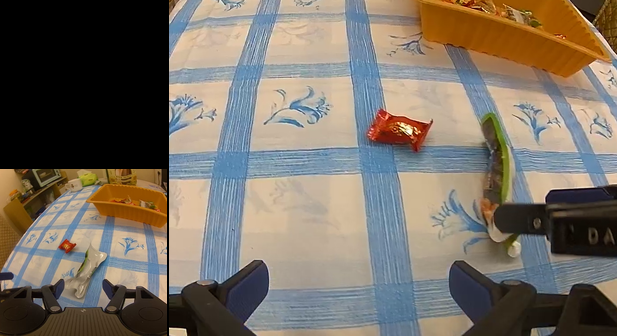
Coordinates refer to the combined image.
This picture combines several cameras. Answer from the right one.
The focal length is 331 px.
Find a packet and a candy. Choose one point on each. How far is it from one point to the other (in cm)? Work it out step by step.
Packet: pixel (496, 170), depth ≈ 24.1 cm
Candy: pixel (399, 129), depth ≈ 26.2 cm
Difference in the image plane ≈ 8.1 cm
Depth difference = 26.2 - 24.1 = 2.1 cm
Total distance = sqrt(difference in the image plane^2 + depth difference^2) = sqrt(8.1^2 + 2.1^2) = 8.4 cm
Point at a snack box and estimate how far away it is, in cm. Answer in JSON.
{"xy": [486, 31], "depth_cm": 32.9}
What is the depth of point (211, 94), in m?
0.289
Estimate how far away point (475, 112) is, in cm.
30.7
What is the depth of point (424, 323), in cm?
20.0
